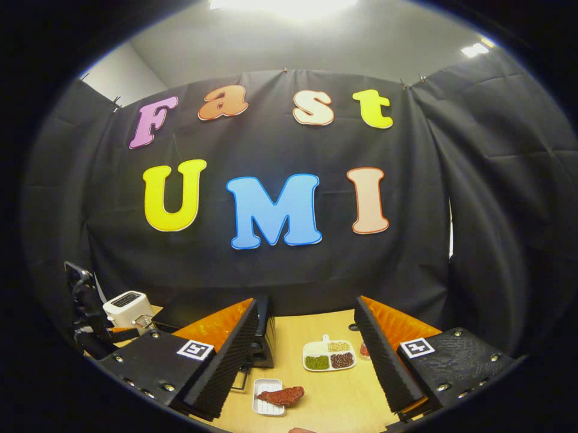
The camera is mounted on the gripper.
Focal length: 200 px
Q: Please tell me the depth of pixel (348, 243) as seen from the camera. Give it in m. Digits only.
A: 0.717
Q: Camera distance of pixel (436, 208) (m)? Digits only.
A: 0.660
Q: Camera-to-pixel (321, 153) range (m)? Digits only.
A: 0.706
Q: I'd like the distance from the camera to pixel (280, 214). Give it in m. Digits only.
A: 0.710
Q: In this image, is pixel (430, 251) over 1.1 m away from the camera?
A: no
